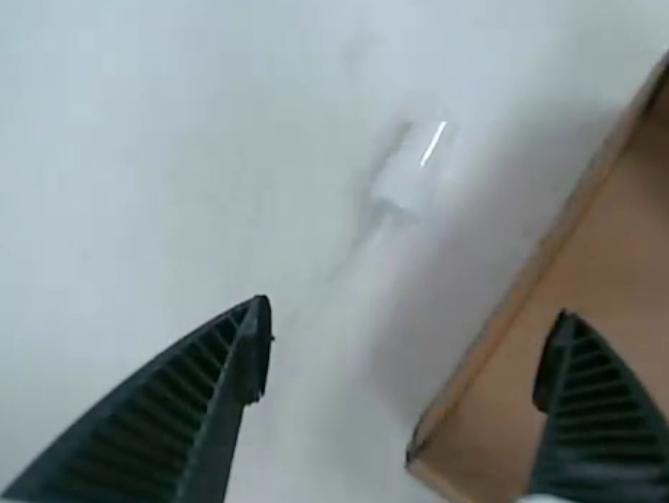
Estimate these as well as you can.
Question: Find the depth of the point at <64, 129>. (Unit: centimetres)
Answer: 31.3 cm

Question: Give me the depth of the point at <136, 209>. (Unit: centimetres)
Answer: 28.9 cm

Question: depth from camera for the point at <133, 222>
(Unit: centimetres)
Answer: 28.8 cm

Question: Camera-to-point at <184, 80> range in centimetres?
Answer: 30.1 cm

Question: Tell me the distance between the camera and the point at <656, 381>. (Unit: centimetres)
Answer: 22.9 cm

